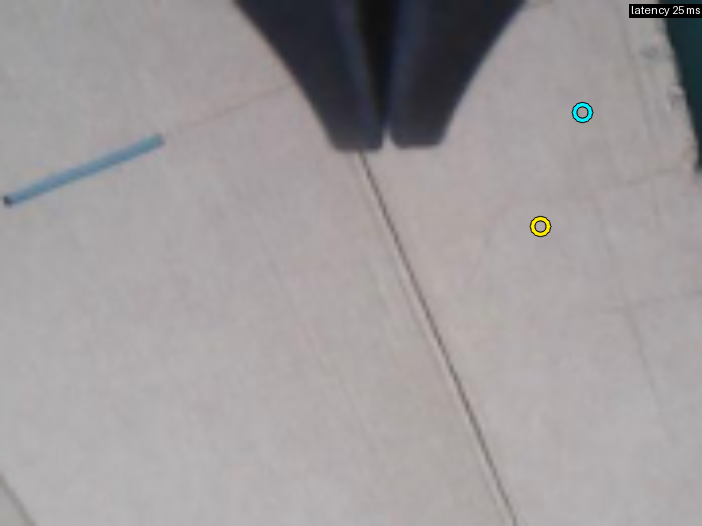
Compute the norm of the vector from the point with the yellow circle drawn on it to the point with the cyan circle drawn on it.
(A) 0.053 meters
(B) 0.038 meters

B

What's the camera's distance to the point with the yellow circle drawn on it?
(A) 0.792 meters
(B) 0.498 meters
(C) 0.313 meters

C

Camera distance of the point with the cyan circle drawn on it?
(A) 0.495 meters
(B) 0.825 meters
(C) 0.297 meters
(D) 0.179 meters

C

